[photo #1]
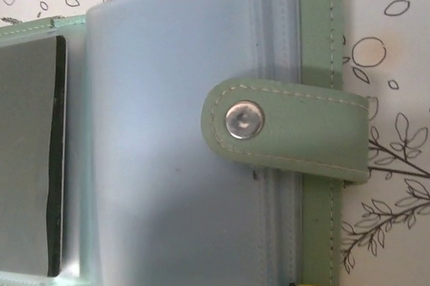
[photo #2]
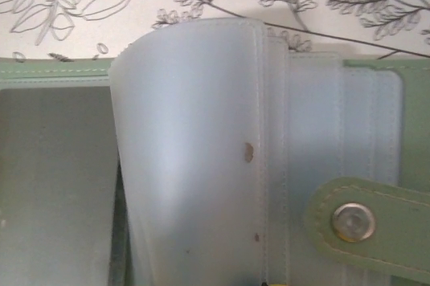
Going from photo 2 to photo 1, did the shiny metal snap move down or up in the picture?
up
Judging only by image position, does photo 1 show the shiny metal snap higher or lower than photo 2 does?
higher
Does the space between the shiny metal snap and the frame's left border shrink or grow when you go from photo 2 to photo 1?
shrink
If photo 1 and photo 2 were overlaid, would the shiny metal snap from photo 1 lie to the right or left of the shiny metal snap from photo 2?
left
